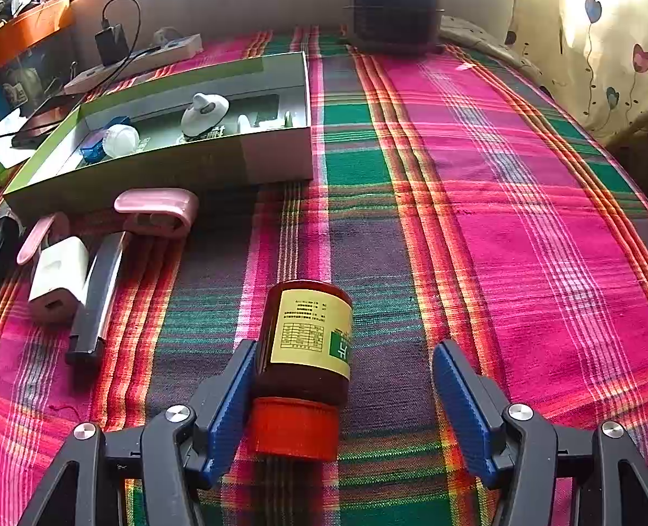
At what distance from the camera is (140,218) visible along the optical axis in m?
0.163

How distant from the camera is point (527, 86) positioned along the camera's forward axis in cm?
30.5

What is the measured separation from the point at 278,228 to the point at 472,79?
29.3 centimetres

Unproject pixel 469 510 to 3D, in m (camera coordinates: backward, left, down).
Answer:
(-0.082, -0.047, 0.084)

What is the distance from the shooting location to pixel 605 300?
0.126m

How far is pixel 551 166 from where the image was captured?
0.196m

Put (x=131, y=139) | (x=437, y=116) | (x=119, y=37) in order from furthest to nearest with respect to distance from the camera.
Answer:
1. (x=119, y=37)
2. (x=437, y=116)
3. (x=131, y=139)

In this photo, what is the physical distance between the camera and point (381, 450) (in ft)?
0.330

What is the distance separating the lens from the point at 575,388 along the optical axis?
0.103 m

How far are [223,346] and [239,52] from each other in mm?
430

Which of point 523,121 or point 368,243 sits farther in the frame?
point 523,121

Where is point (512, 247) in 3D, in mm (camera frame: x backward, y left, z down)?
(-151, -95, -8)

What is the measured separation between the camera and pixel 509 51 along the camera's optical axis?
0.388 meters

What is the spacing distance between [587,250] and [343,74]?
27.5 centimetres

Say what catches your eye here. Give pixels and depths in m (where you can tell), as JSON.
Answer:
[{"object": "pink holder", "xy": [158, 210], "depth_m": 0.153}, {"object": "dark bar", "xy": [98, 288], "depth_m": 0.139}, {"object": "curtain", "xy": [638, 25]}, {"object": "small black heater", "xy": [395, 6], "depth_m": 0.304}, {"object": "brown bottle", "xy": [307, 337], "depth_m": 0.101}]

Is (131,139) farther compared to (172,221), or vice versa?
(131,139)

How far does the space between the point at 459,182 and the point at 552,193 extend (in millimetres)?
67

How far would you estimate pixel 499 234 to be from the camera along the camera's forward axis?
0.157 metres
